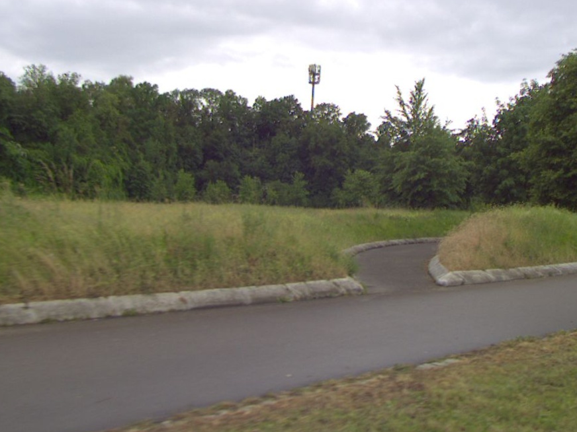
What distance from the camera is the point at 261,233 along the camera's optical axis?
36.9 ft

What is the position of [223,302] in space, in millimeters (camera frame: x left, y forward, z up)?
(901, 9089, -1159)

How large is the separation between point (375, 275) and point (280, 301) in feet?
17.0

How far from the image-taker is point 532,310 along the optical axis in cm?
949

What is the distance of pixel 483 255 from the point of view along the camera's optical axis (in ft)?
46.5

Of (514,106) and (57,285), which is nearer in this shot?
(57,285)

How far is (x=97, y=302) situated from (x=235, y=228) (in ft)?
10.9

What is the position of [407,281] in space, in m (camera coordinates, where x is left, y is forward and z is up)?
(-2.33, 12.82, -1.24)

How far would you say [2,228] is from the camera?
874cm

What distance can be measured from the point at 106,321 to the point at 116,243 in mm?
1721

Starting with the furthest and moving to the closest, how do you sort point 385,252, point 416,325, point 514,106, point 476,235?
point 514,106
point 385,252
point 476,235
point 416,325

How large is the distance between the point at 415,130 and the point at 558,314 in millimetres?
39494

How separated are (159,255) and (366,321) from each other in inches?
120

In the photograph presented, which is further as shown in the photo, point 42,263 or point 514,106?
point 514,106

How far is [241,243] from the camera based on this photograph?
34.6ft

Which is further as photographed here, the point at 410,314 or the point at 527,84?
the point at 527,84

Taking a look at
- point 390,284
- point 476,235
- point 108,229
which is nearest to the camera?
point 108,229

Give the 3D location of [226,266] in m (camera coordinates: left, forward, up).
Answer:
(0.92, 9.76, -0.72)

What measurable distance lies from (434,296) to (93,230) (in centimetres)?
541

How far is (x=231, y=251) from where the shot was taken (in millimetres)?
10235

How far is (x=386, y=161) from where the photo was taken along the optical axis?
47887mm

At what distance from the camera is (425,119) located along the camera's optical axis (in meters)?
40.0

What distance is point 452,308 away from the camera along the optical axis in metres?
9.45
